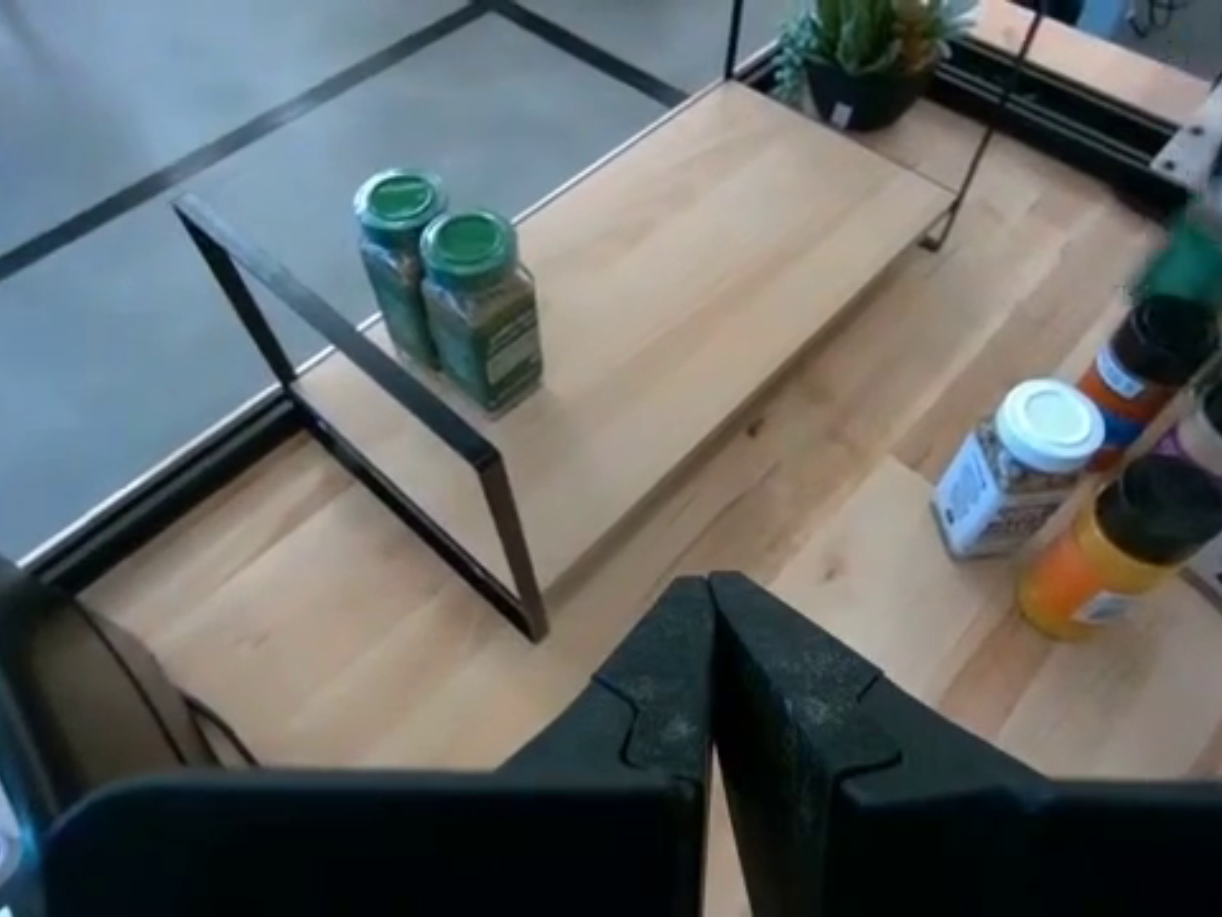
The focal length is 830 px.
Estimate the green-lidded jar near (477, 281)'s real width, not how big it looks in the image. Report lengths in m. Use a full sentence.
In reality, the green-lidded jar near (477, 281) is 0.050 m wide.
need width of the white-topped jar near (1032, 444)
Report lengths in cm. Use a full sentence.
To fit around the white-topped jar near (1032, 444), the fingers should spread 5.3 cm.
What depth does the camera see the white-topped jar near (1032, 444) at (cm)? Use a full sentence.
The white-topped jar near (1032, 444) is at a depth of 37.1 cm.
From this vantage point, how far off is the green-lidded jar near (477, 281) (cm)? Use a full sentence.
The camera sees the green-lidded jar near (477, 281) at a depth of 36.9 cm.
